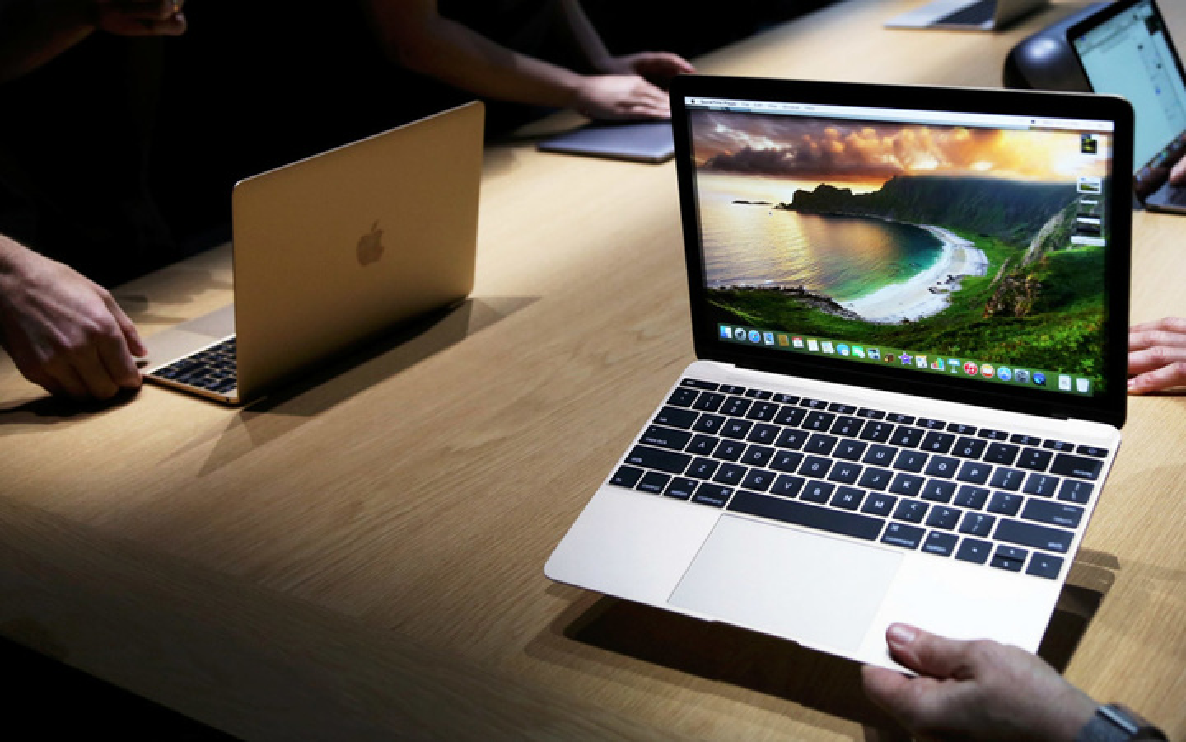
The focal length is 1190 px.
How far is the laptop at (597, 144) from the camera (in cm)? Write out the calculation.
Endpoints: (537, 145), (674, 145)
True size ≈ 24.7 cm
Size in the image = 674 − 537 = 137 px
Depth = focal length × true size ÷ size in the image = 1190 × 24.7 ÷ 137 = 214.5 cm
